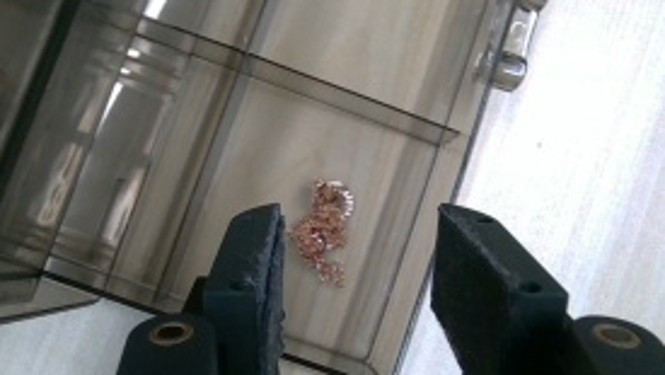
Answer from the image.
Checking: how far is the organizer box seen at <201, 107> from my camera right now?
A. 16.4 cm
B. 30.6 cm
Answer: A.
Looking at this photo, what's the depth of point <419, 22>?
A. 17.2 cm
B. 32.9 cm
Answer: A.
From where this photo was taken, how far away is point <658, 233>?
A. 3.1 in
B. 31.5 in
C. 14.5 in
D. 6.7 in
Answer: D.
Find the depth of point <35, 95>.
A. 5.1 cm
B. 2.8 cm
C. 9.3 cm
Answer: C.
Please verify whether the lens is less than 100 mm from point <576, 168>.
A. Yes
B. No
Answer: B.
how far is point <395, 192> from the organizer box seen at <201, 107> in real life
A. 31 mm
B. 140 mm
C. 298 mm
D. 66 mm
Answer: D.
